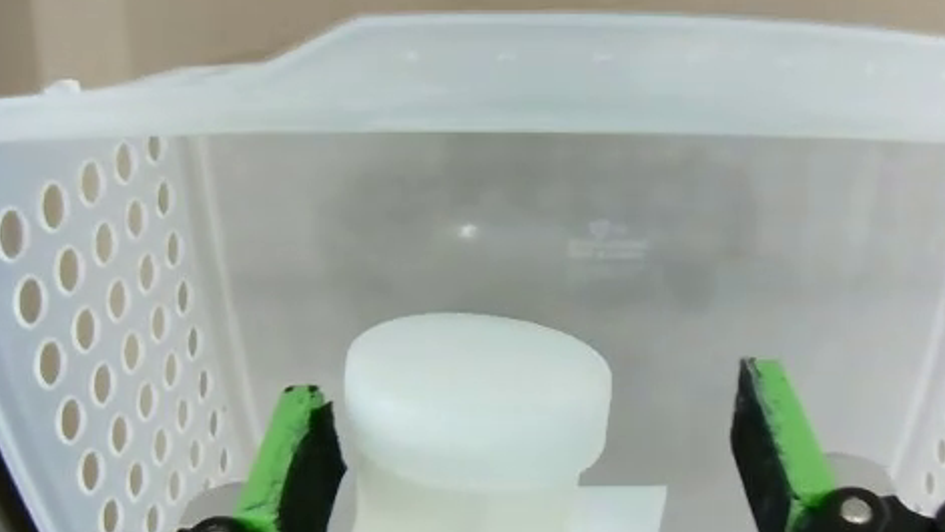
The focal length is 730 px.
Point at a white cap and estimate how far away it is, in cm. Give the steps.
Position in the image: (474, 402)
Edges: (345, 390), (607, 416)
Size in the image = √((607 − 345)² + (416 − 390)²) = 263 px
Real size ≈ 5.2 cm
Distance = focal length × real size / size in the image = 730 × 5.2 / 263 = 14.4 cm
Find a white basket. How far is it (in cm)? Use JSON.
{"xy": [867, 209], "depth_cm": 15.9}
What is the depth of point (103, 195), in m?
0.12
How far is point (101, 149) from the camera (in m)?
0.12
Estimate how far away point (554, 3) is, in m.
0.14
